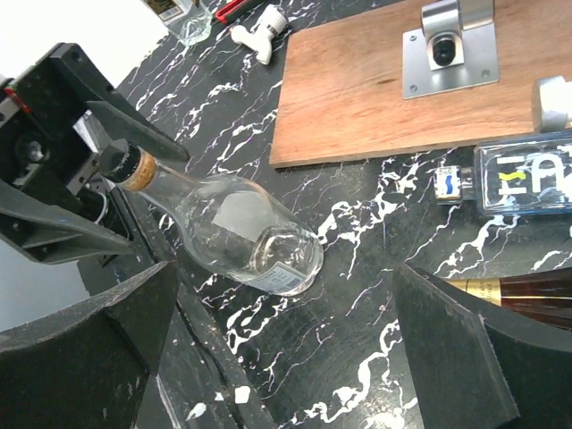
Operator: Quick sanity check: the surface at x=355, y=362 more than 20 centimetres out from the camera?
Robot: Yes.
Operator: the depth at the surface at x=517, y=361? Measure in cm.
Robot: Around 6.8 centimetres.
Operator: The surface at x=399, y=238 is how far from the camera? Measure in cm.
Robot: It's 40.5 centimetres away.
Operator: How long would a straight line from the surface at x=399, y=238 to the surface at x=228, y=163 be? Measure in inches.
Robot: Somewhere around 10.8 inches.
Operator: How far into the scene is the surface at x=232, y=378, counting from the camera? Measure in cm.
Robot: Roughly 43.8 centimetres from the viewpoint.
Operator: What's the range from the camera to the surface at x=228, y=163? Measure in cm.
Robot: I'd say 56.1 centimetres.
